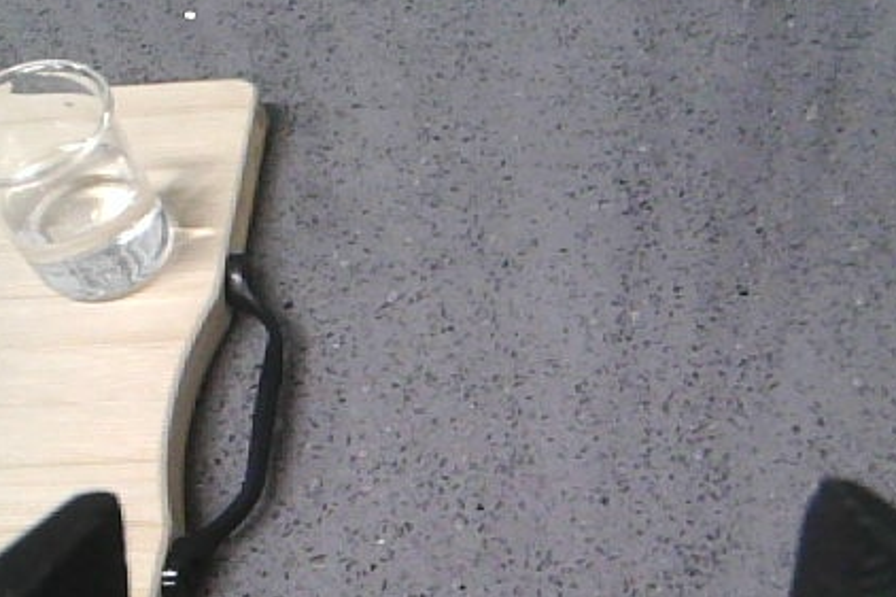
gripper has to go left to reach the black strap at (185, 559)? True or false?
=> True
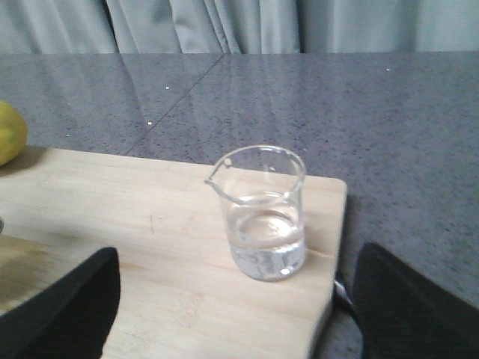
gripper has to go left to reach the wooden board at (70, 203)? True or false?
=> True
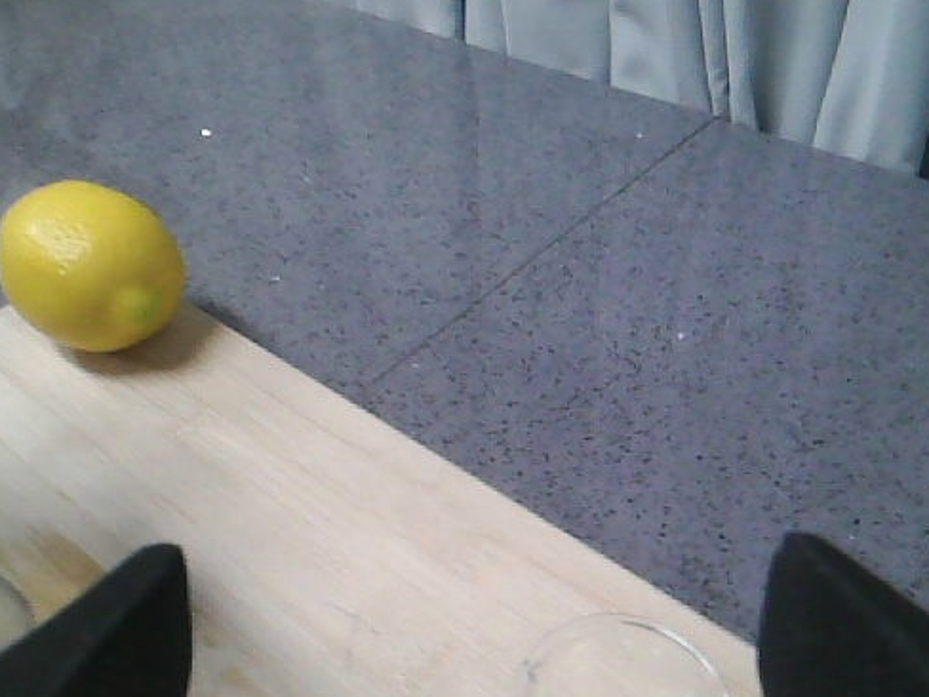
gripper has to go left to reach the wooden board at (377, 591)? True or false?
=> True
